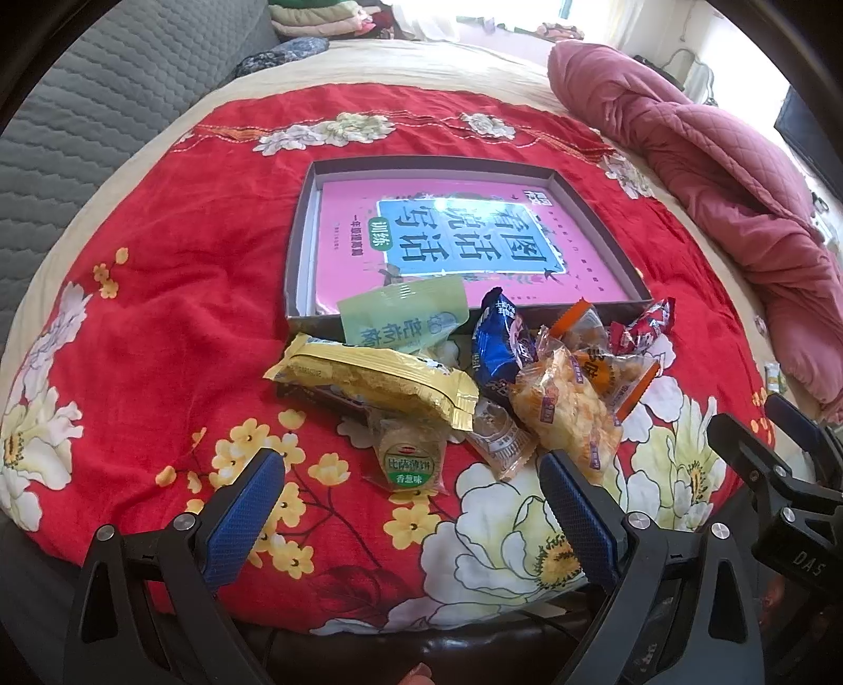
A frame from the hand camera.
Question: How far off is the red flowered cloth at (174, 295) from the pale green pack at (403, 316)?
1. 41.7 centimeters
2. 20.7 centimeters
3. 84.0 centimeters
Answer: 2

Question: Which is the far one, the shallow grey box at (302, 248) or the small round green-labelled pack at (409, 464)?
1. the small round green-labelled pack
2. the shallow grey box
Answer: 2

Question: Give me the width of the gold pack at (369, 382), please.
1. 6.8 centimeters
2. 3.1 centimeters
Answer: 2

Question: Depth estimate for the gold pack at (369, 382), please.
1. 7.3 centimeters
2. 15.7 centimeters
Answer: 2

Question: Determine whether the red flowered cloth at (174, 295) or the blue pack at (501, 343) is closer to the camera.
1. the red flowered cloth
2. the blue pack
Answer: 2

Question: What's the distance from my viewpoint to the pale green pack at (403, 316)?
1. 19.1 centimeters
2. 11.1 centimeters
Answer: 1

